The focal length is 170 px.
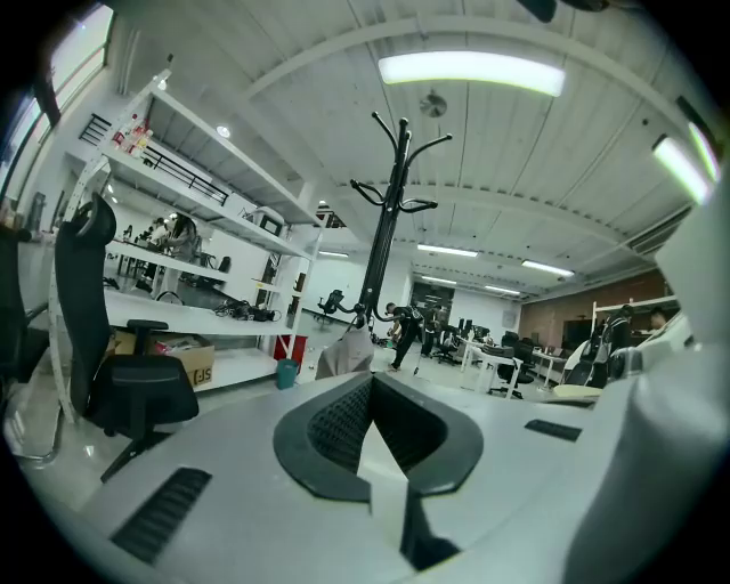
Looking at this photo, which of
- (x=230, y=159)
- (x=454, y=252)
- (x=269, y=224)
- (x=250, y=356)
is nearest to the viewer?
(x=230, y=159)

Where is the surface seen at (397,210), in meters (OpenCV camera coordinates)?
(0.086, -0.230, 0.465)

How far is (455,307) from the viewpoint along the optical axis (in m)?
5.209

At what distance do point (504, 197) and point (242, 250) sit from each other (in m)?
5.632

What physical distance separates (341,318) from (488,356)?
157.56 inches

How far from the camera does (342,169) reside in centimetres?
214.5

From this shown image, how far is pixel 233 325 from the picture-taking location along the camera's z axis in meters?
1.178

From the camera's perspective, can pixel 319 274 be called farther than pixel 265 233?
Yes

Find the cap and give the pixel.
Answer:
(346, 356)

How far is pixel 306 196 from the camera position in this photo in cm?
208.8

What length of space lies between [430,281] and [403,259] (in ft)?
4.274

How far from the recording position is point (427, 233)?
11.035ft

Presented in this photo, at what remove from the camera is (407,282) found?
16.395 ft

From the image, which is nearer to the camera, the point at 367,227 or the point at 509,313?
the point at 367,227

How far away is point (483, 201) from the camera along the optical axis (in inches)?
70.21

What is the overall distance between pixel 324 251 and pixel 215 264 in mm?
3484

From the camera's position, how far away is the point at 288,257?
196.5 cm

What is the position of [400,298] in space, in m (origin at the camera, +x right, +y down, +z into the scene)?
(0.951, 0.234, 4.822)
